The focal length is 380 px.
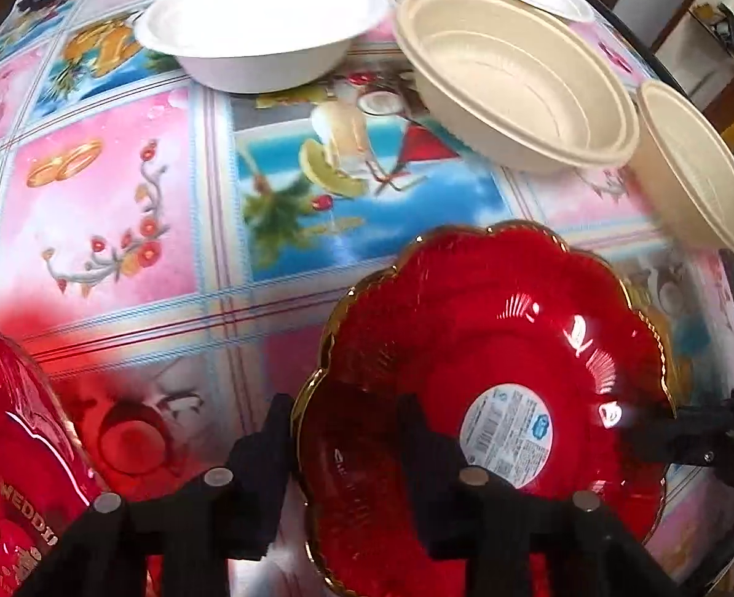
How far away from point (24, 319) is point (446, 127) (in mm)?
236

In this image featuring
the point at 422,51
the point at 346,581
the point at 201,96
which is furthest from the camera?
the point at 201,96

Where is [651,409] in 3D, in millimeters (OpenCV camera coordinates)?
(139, 53, 138)

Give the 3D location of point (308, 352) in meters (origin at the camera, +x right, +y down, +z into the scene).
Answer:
(-0.022, 0.020, 0.140)

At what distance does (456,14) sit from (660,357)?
0.721 ft

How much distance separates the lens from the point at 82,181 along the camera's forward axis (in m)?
0.149

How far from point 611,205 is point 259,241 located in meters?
0.205

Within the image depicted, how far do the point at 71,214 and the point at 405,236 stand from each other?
0.167 meters

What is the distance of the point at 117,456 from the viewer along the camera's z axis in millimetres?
114

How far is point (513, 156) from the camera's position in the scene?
16.3cm

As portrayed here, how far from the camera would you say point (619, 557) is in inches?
1.86

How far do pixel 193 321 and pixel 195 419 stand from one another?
0.038 meters

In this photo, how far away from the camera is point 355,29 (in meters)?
0.142

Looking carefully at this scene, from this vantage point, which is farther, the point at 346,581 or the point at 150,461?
the point at 150,461

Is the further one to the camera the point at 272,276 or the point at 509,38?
the point at 509,38

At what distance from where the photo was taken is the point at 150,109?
169 mm

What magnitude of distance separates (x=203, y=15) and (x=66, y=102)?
11.0cm

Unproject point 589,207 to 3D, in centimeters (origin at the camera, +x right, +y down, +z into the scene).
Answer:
(13.1, -5.3, 18.8)

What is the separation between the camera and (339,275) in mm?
152

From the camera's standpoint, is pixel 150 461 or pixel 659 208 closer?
pixel 150 461

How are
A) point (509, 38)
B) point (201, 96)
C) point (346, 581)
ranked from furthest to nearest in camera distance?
point (509, 38)
point (201, 96)
point (346, 581)

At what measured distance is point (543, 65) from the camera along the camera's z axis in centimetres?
20.7

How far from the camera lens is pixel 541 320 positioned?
0.155 meters
